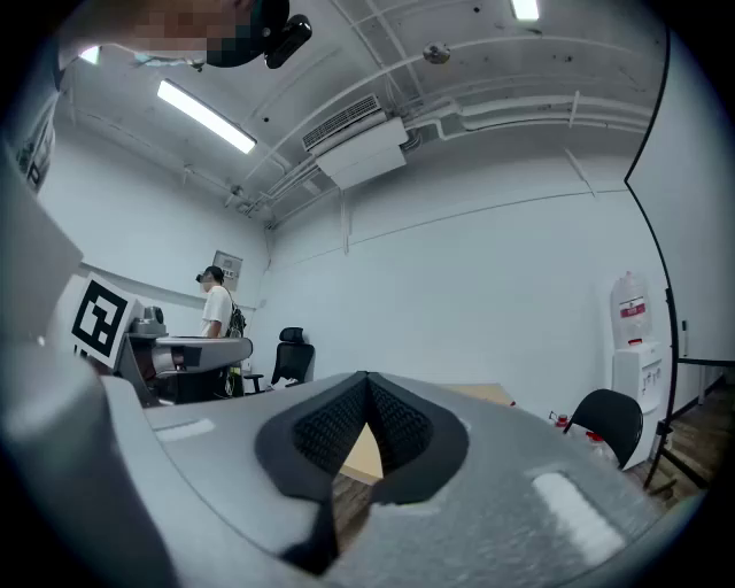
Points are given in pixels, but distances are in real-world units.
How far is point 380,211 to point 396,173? It comes to 0.52 m.
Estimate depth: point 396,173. Roughly 1.72 m.
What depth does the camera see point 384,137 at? Approximately 1.22 m.
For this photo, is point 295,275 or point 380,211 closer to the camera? Point 380,211 is nearer the lens.
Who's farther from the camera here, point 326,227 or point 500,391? Probably point 326,227.
